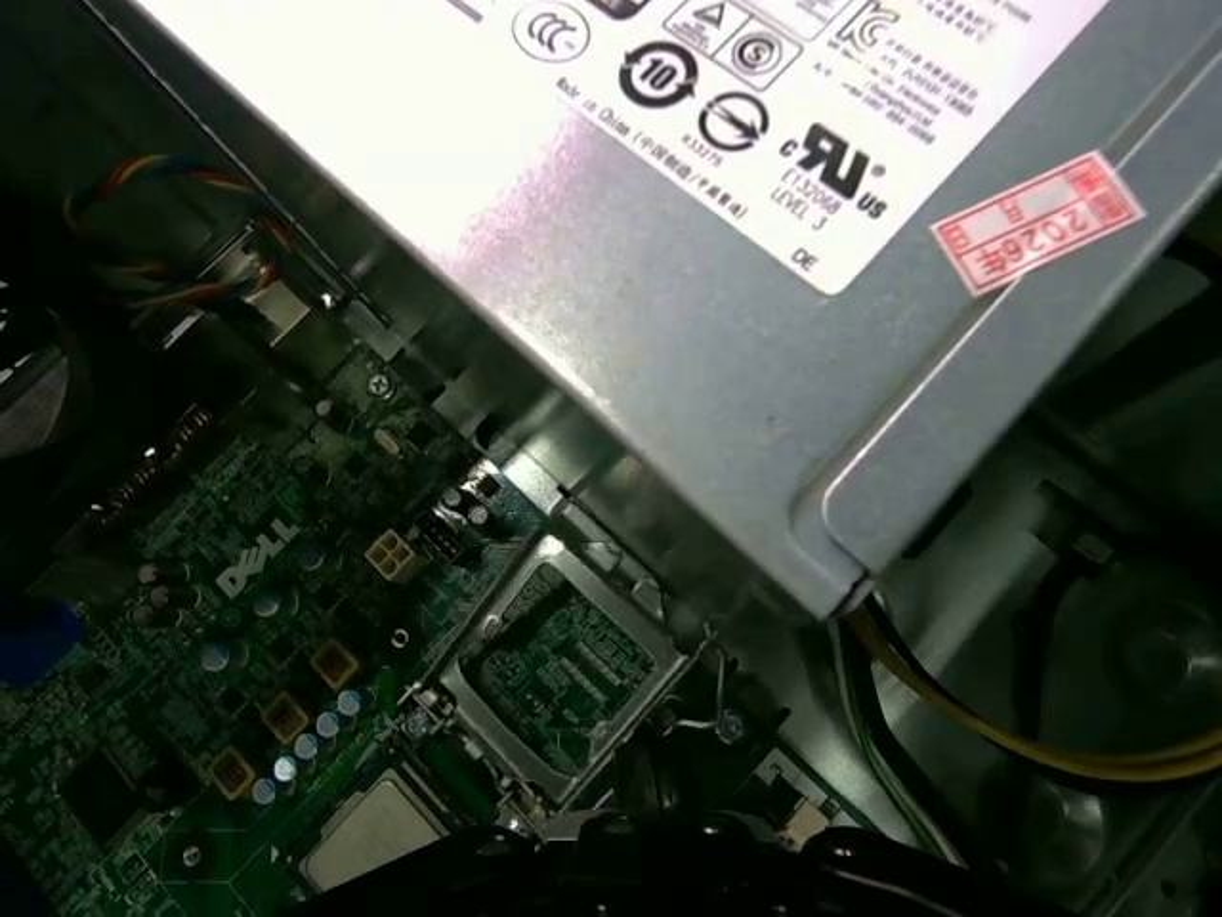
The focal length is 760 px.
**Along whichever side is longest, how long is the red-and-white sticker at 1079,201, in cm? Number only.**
1.5

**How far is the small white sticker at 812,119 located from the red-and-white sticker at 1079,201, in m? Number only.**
0.022

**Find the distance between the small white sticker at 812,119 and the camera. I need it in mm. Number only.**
63

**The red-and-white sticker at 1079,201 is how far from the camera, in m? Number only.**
0.059

